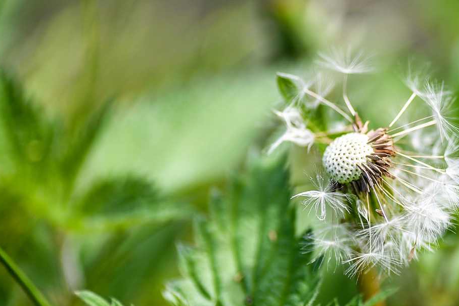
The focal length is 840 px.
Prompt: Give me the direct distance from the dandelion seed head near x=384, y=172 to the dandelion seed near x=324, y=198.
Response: approx 11mm

